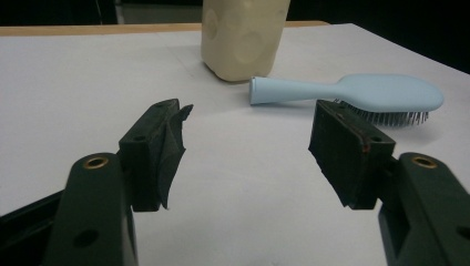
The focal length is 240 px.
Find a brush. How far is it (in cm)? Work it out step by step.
Location: (355, 94)
Edges: (249, 100), (442, 100)
Span in pixels = 442 - 249 = 193 px
Physical span: about 21.1 cm
Distance from the camera = focal length * physical span / span in pixels = 240 * 21.1 / 193 = 26.2 cm
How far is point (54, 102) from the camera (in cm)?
22.6
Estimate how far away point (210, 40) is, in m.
0.288
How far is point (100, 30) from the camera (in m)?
0.417
